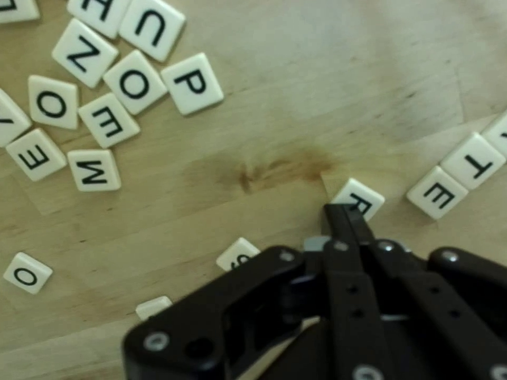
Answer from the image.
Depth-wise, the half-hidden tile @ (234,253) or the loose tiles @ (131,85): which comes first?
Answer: loose tiles
